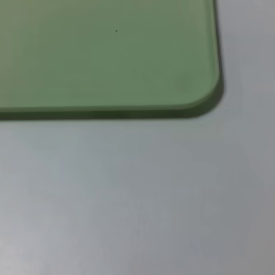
1. how far the tray at column 60, row 20 from pixel column 105, row 230
Use a full sentence.
The tray at column 60, row 20 and pixel column 105, row 230 are 0.181 meters apart.
2. Under 0.2 meters from the camera, the tray at column 60, row 20?
no
3. Report the depth value at pixel column 22, row 174. Use a full sentence.
From the lens, pixel column 22, row 174 is about 0.357 meters away.
4. I'm trying to figure out if pixel column 105, row 230 or pixel column 77, row 52 is closer to the camera. Which? Use a full sentence.
Comparing pixel column 105, row 230 and pixel column 77, row 52, the smaller distance from the camera belongs to pixel column 105, row 230.
5. Pixel column 22, row 151 to pixel column 77, row 52, how far? Use a full sentence.
Pixel column 22, row 151 and pixel column 77, row 52 are 0.091 meters apart.
